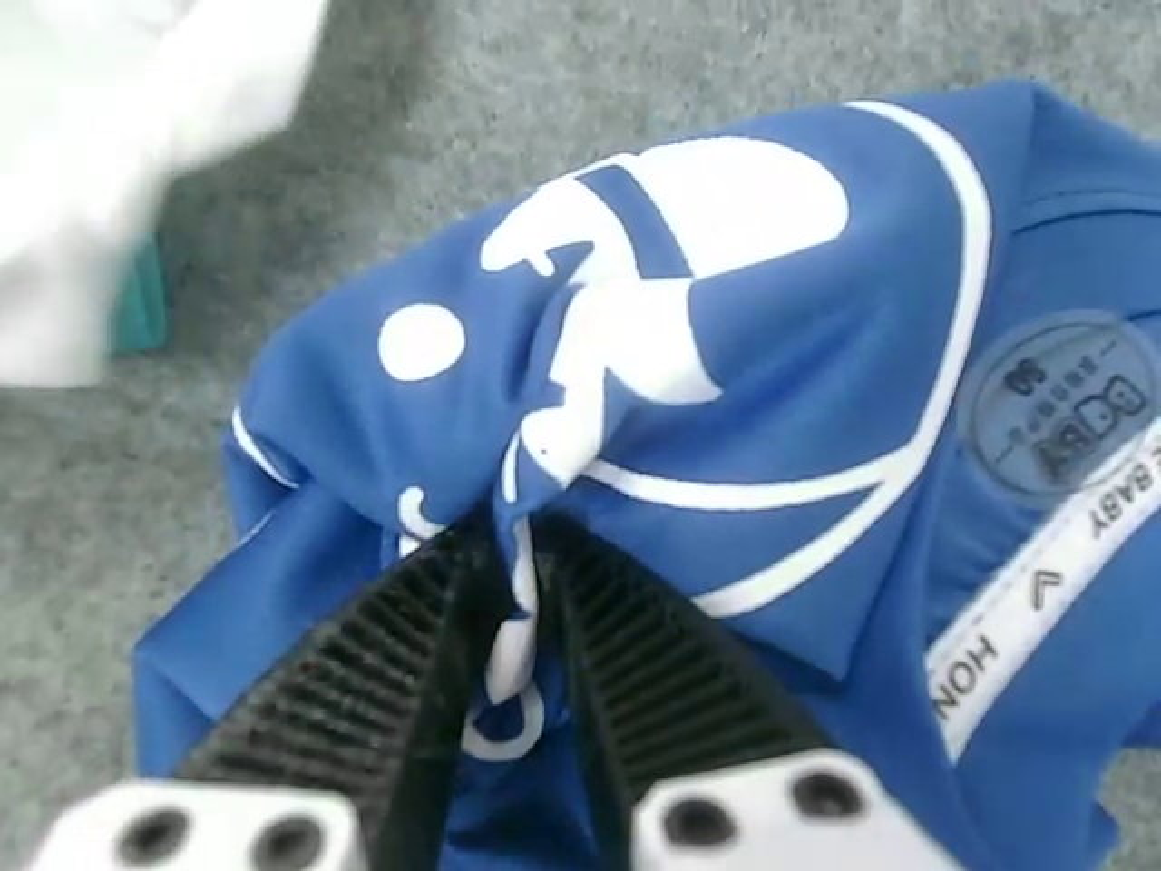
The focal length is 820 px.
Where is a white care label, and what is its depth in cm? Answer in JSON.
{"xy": [998, 634], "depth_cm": 11.8}
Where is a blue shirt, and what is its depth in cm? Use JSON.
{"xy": [824, 354], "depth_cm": 11.1}
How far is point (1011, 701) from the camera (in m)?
0.118
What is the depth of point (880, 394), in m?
0.113
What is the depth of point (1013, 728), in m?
0.118
